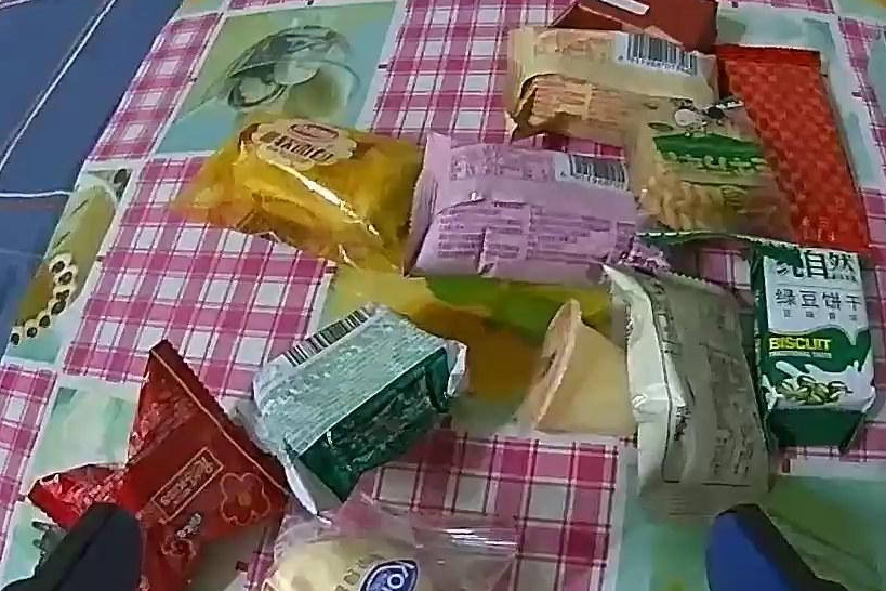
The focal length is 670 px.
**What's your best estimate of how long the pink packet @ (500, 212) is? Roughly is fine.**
Approx. 80 millimeters

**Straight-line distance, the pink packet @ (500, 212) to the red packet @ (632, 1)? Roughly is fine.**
Approx. 153 millimeters

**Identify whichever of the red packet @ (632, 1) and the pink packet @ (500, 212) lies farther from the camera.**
The red packet

